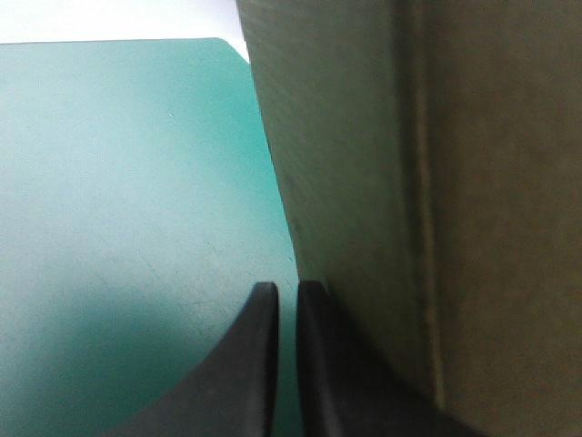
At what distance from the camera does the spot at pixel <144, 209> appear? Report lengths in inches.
17.9 inches.

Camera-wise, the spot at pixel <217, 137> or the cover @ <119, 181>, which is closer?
The cover @ <119, 181>.

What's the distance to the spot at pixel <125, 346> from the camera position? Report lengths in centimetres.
35.3 centimetres.

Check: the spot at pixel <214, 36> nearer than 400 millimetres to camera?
No.

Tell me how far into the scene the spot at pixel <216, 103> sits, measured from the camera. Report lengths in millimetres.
680 millimetres.

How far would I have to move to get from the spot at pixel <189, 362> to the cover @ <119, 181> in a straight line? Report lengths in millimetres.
196 millimetres.

